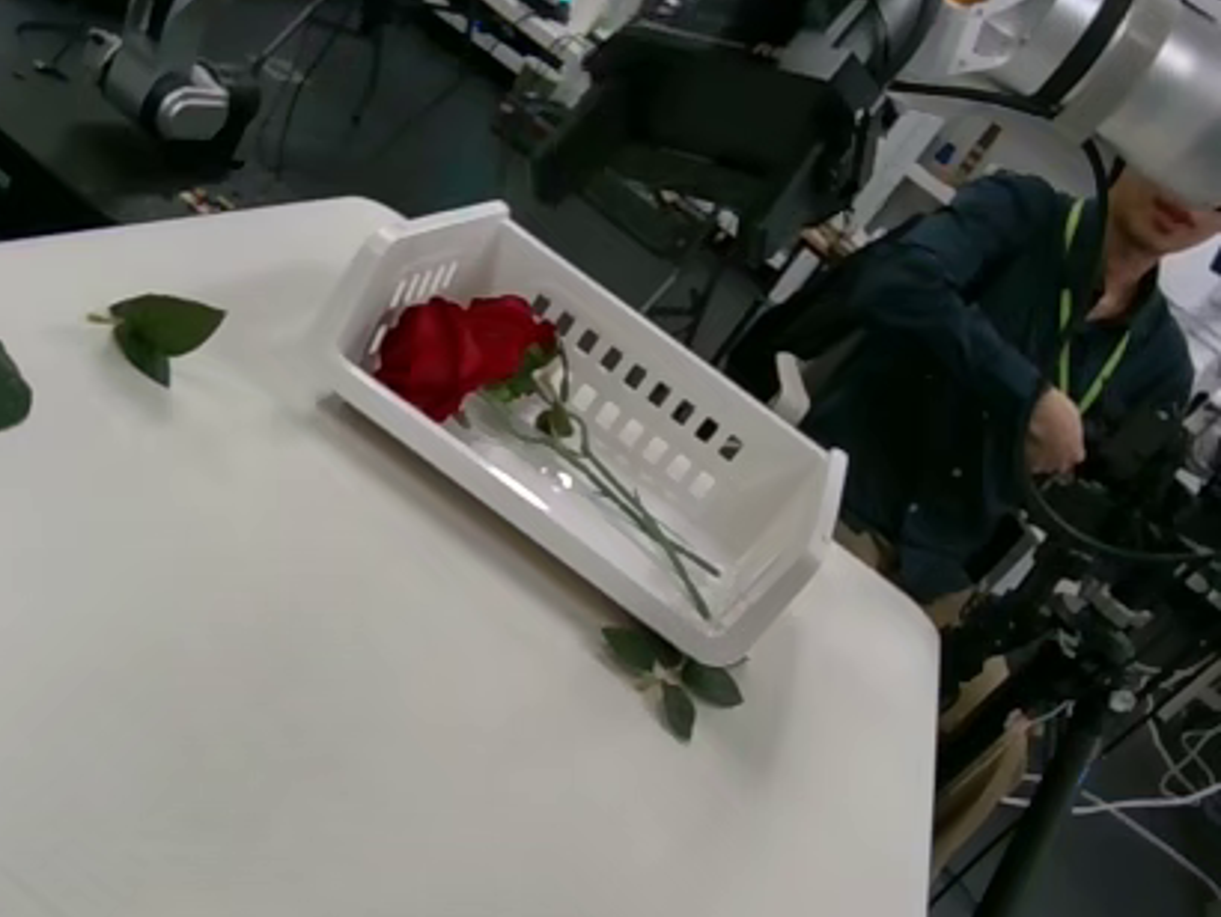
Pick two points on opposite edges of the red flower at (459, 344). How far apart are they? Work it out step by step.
Actual size ≈ 7.1 cm
Endpoints: (433, 301), (485, 385)
Size in pixels = √((485 − 433)² + (385 − 301)²) = 99 px
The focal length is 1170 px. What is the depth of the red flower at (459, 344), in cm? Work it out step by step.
Depth = focal length × actual size ÷ size in pixels = 1170 × 7.1 ÷ 99 = 83.9 cm
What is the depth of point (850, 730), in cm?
86.8
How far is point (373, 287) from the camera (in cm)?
78.6
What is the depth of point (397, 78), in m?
5.008
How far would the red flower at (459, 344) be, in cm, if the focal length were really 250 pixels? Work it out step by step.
Depth = focal length × actual size ÷ size in pixels = 250 × 7.1 ÷ 99 = 17.9 cm
